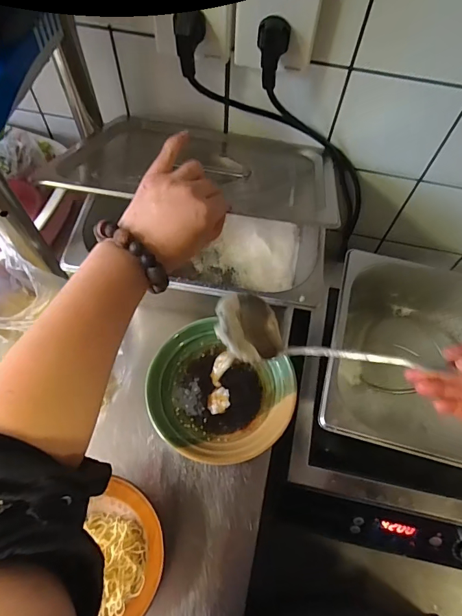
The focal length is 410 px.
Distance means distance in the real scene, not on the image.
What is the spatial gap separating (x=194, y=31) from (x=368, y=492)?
24.85 inches

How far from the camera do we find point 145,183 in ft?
1.125

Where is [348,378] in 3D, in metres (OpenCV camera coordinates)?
(0.172, 0.103, 0.601)

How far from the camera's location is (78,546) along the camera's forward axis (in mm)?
215

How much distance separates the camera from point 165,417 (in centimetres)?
50.8

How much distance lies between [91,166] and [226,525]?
523mm

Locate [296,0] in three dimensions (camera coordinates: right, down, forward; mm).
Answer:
(68, -318, 424)

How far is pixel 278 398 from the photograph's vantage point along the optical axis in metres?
0.530

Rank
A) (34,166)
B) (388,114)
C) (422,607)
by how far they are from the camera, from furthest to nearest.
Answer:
(422,607) > (34,166) > (388,114)

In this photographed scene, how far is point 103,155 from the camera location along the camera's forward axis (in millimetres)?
613

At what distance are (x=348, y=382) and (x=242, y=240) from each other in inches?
10.80

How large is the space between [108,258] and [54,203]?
361 millimetres

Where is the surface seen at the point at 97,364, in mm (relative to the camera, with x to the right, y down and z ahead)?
(-93, 39, 285)

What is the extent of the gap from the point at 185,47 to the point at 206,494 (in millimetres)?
530

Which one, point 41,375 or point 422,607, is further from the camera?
point 422,607

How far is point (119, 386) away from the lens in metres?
0.574

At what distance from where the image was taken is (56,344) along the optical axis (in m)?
0.264

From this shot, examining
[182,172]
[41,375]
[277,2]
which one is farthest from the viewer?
[277,2]

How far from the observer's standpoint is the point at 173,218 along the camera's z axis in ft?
1.080

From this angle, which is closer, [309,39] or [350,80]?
[309,39]

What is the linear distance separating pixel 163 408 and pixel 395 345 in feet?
1.109

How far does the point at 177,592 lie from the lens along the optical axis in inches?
18.63

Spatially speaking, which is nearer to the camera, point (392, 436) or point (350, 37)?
point (350, 37)
